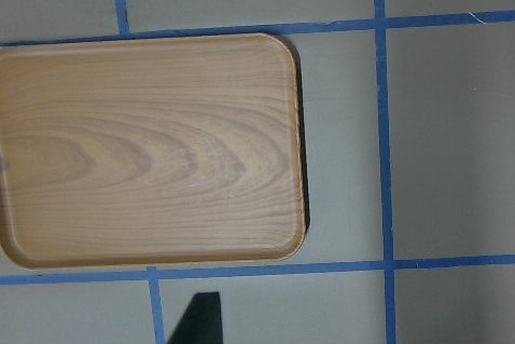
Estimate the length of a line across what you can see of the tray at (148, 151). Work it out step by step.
Physical span ≈ 22.4 cm
Edge pixels: (138, 41), (148, 263)
Apparent span = √((148 − 138)² + (263 − 41)²) = 222 px
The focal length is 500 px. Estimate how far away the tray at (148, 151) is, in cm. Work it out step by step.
Depth = focal length × physical span / apparent span = 500 × 22.4 / 222 = 50.5 cm
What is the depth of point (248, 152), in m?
0.491
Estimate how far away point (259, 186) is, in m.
0.497
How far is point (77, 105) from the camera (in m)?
0.487
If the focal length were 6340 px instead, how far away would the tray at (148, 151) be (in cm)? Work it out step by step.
Depth = focal length × physical span / apparent span = 6340 × 22.4 / 222 = 639.7 cm
